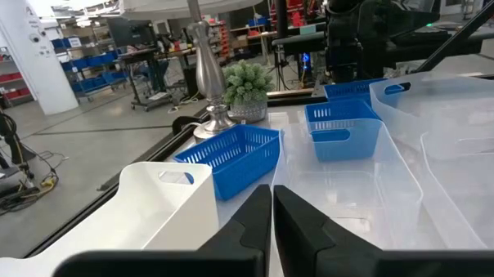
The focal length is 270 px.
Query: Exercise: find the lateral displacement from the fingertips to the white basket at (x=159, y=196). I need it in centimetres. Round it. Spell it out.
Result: Left fourteen centimetres.
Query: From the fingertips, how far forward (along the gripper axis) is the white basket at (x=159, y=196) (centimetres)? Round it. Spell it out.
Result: Twenty-five centimetres.
